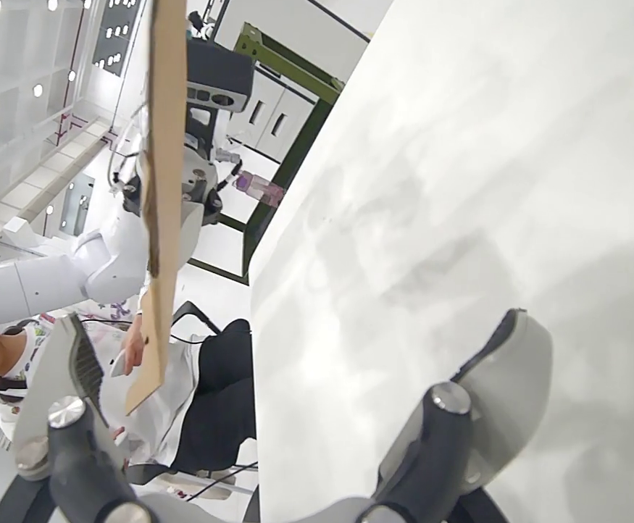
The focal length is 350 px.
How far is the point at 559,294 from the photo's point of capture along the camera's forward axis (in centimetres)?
19.2

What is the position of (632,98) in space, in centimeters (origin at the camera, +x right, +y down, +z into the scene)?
(16.7, -8.6, 19.1)

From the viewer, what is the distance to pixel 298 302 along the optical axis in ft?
1.529

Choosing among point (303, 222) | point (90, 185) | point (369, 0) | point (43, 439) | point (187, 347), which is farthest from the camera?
point (90, 185)

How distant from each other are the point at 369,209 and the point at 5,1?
20.198 ft

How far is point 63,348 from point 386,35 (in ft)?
1.782

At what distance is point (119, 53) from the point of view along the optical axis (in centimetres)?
546.8

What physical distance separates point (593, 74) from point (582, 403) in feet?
0.620

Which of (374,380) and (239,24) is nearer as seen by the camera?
(374,380)

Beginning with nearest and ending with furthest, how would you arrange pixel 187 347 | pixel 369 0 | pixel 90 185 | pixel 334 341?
pixel 334 341 < pixel 187 347 < pixel 369 0 < pixel 90 185

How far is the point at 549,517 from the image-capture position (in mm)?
155

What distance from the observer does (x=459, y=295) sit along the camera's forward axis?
0.250 metres

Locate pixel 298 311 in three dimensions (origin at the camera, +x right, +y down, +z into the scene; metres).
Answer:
(-0.027, 0.064, 0.457)

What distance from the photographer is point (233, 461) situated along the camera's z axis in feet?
2.666

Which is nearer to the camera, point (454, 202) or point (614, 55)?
point (614, 55)

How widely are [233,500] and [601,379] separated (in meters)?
1.232

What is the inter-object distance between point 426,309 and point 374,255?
3.82 inches

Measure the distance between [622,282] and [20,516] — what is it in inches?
9.25

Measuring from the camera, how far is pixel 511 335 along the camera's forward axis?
87 millimetres

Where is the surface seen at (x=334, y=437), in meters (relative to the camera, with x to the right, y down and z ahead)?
(0.016, 0.162, 0.312)

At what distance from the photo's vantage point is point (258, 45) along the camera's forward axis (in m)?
0.727

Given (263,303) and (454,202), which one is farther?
(263,303)

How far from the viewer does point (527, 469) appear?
0.563ft
